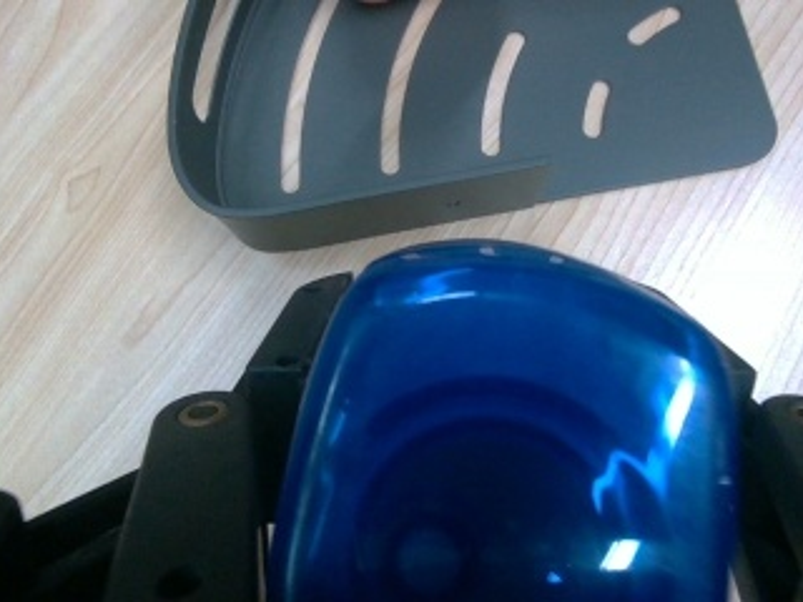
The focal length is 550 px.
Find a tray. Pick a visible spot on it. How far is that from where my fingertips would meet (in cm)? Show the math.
Where the fingertips would meet: at (470, 337), depth ≈ 11.4 cm
Tray: at (437, 151), depth ≈ 21.7 cm
Forward = object depth - fingertip depth = 21.7 - 11.4 = 10.3 cm
Right of the fingertips ≈ -0.4 cm
Down from the fingertips ≈ -6.7 cm
Straight-line distance = sqrt(forward^2 + right^2 + down^2) = sqrt(10.3^2 + (-0.4)^2 + (-6.7)^2) = 12.3 cm
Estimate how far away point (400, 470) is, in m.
0.07
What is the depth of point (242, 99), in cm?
22.3
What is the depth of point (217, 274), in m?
0.21
